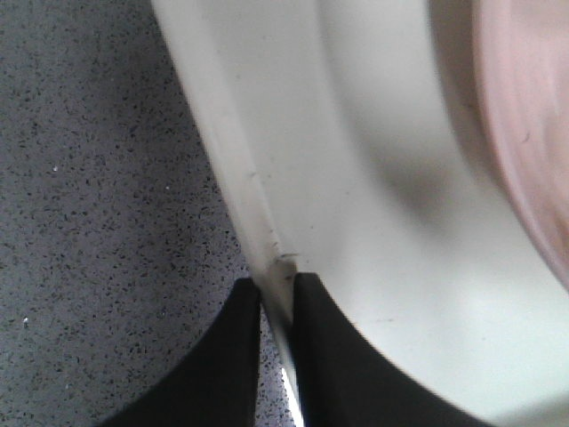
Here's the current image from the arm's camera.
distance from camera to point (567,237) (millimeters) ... 139
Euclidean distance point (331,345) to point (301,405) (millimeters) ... 35
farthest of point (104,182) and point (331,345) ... point (104,182)
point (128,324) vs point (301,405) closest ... point (301,405)
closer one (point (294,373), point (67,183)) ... point (294,373)
